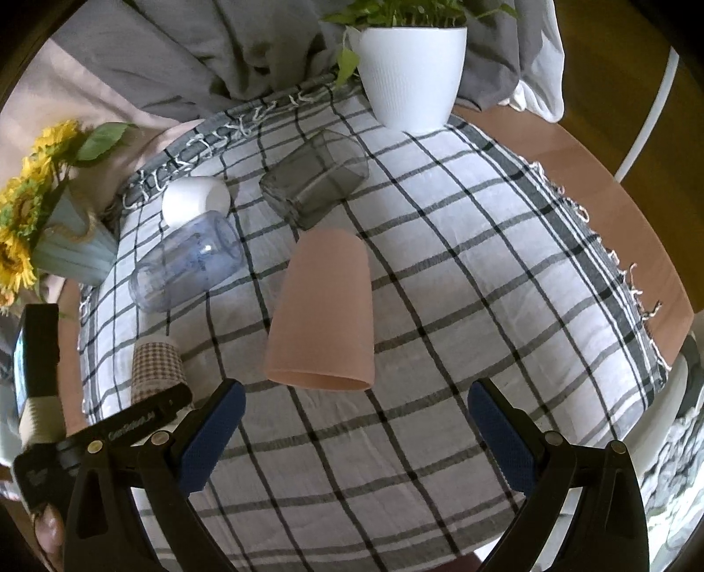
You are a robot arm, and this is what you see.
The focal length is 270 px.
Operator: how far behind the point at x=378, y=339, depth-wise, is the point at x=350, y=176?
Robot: 4 centimeters
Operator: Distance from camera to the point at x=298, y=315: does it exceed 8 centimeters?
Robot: yep
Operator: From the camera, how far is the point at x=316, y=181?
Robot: 22 centimeters
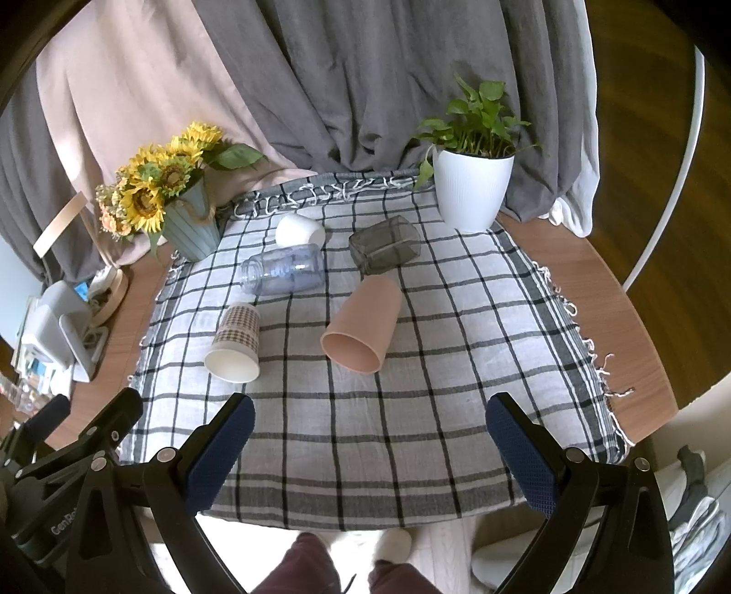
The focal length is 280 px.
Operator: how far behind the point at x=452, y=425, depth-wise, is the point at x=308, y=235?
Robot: 15 centimeters
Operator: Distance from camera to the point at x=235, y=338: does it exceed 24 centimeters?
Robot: yep
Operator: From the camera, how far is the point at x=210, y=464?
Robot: 7 centimeters
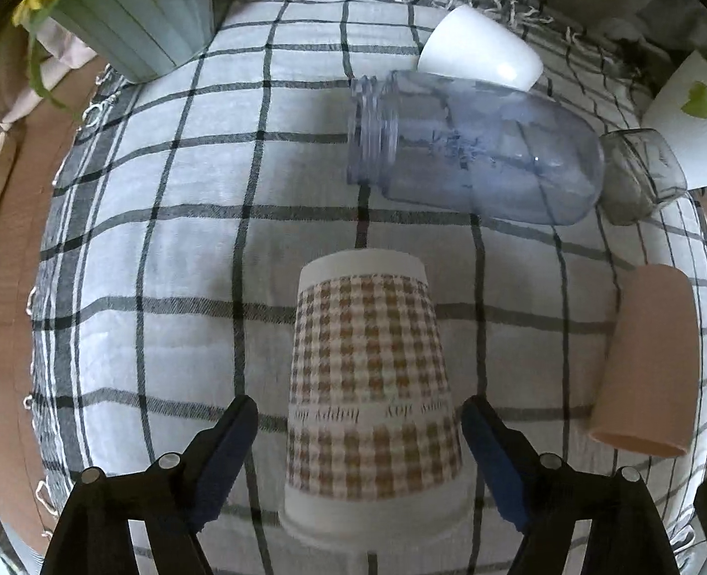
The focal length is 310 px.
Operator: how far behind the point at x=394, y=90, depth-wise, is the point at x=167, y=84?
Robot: 7 centimeters
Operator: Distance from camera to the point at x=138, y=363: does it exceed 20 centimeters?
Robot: nope
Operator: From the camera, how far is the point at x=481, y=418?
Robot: 9 centimeters
